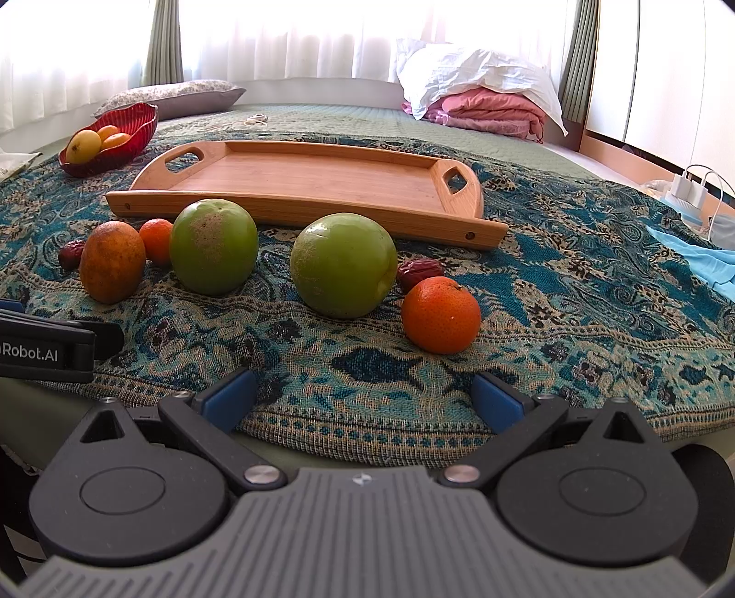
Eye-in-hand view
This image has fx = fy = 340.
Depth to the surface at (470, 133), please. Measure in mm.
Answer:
1075
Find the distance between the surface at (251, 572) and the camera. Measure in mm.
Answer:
33
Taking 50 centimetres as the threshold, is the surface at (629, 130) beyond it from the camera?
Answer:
yes
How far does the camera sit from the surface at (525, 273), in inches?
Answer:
9.6
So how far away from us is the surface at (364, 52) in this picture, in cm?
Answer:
140.9
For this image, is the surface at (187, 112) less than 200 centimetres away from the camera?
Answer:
yes
